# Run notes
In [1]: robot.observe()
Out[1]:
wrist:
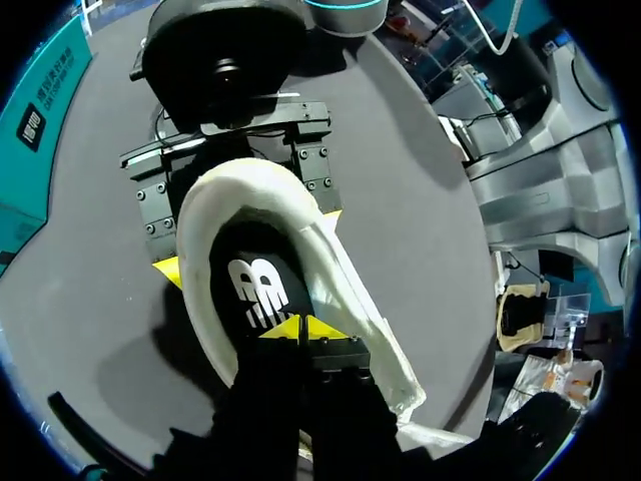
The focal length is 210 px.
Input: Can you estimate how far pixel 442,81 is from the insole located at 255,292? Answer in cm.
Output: 228.4
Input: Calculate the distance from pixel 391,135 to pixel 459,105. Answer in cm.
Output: 94.1
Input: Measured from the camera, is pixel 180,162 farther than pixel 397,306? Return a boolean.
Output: False
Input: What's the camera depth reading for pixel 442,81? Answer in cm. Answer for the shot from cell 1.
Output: 129.0
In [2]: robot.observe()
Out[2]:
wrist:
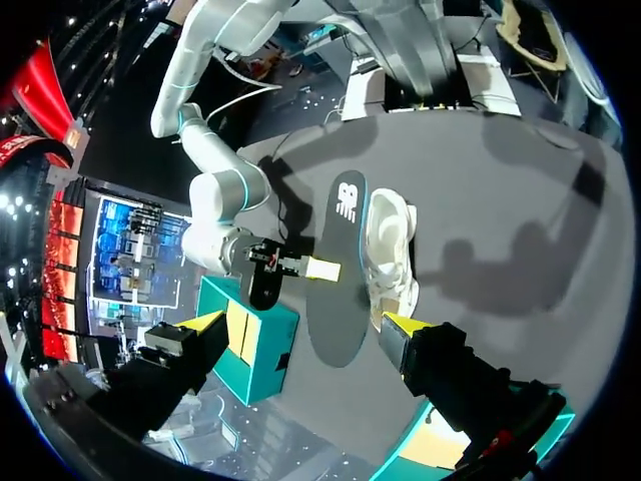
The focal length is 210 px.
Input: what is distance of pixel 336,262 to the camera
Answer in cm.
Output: 26.7
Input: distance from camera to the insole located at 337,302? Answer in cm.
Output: 25.2
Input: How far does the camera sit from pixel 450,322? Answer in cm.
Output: 34.2
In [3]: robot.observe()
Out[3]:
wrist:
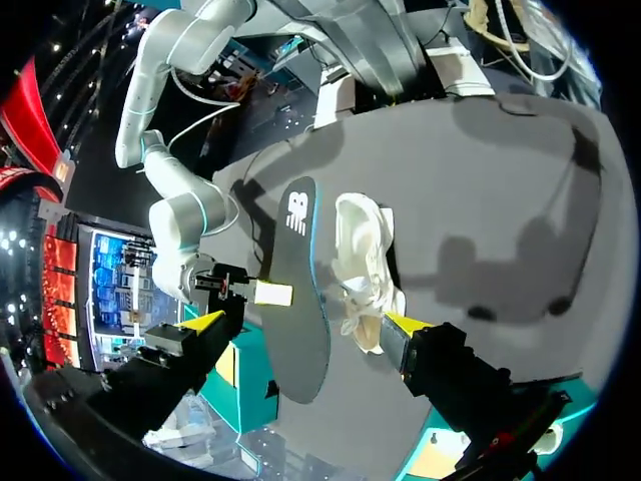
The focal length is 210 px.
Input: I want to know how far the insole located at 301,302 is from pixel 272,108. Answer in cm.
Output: 266.9
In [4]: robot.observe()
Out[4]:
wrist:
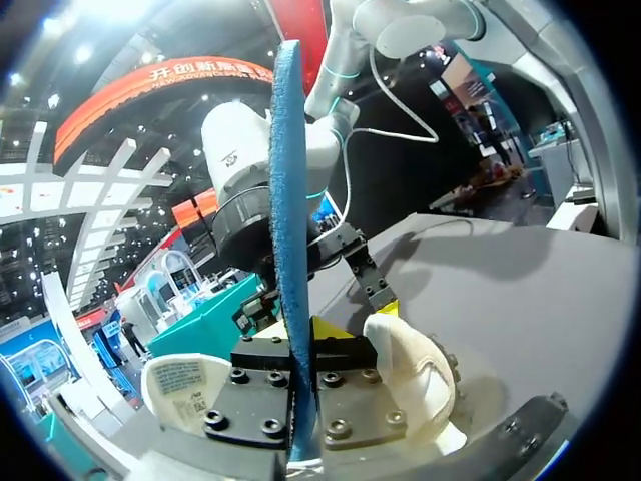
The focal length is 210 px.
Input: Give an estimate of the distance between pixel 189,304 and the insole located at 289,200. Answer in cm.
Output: 596.5
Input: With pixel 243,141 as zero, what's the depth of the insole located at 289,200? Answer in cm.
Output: -15.1
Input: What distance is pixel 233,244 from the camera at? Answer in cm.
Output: 14.1
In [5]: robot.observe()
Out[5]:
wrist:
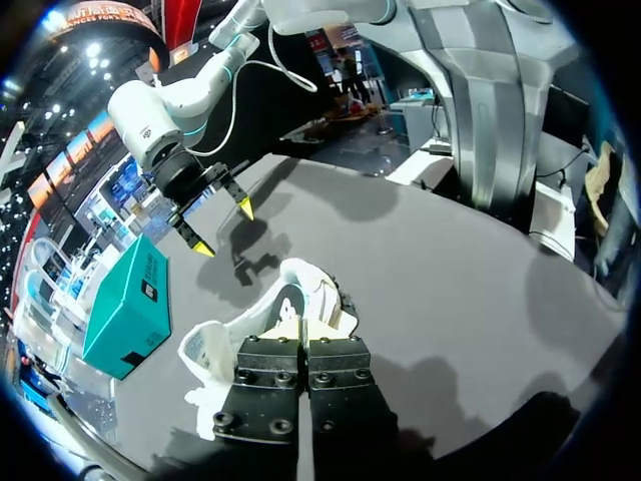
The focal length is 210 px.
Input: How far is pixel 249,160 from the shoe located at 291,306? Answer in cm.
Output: 238.5
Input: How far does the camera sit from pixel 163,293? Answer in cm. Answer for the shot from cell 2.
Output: 353.6
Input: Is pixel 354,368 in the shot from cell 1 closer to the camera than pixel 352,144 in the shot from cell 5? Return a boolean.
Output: True
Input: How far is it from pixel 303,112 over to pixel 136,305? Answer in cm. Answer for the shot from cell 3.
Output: 464.4
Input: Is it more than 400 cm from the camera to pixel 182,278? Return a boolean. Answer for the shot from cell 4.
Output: True
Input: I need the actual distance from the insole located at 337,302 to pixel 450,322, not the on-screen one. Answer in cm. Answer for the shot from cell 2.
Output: 28.0
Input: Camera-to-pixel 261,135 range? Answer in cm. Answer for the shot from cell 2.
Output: 230.2
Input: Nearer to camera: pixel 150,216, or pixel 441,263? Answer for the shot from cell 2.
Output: pixel 441,263
